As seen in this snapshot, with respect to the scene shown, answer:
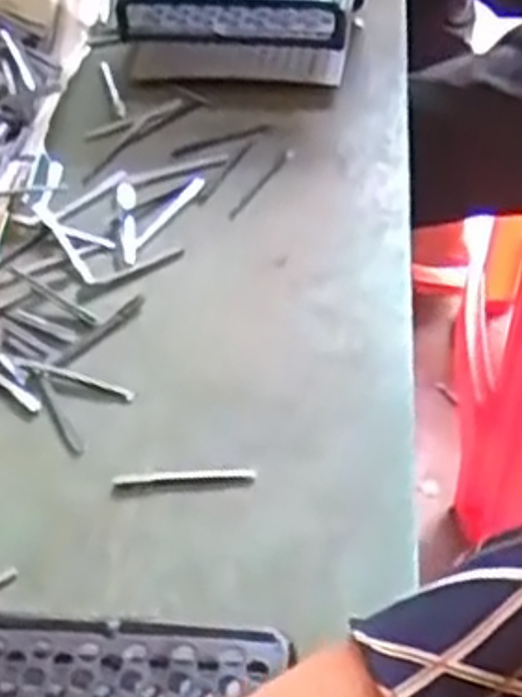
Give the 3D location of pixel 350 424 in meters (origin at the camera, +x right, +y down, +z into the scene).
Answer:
(0.045, 0.038, 0.591)

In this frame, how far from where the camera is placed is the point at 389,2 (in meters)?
0.85

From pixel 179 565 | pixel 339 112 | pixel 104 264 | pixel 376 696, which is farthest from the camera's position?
pixel 339 112

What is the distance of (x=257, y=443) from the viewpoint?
588 millimetres

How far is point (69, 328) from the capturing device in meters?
0.65

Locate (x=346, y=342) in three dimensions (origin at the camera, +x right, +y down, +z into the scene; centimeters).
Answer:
(4.6, -0.3, 62.7)

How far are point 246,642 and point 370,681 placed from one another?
96mm

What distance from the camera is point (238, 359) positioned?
0.63m

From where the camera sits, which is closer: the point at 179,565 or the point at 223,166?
the point at 179,565

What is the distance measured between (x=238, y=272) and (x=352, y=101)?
0.578 ft

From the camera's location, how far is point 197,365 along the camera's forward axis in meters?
0.63

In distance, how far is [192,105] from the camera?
0.78m

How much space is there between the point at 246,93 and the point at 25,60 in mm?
159

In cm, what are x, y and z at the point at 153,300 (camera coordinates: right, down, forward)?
(-6.0, -2.7, 65.4)

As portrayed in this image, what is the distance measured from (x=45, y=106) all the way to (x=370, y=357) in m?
0.29

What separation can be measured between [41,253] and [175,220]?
0.267ft

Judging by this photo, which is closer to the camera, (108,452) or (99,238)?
(108,452)

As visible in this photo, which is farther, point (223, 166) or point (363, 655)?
point (223, 166)

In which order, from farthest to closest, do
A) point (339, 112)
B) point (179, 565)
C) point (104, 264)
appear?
point (339, 112)
point (104, 264)
point (179, 565)

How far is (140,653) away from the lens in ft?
1.41

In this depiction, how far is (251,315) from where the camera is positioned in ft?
2.16

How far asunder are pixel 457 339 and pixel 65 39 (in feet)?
2.47

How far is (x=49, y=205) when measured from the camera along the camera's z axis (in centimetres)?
69.4
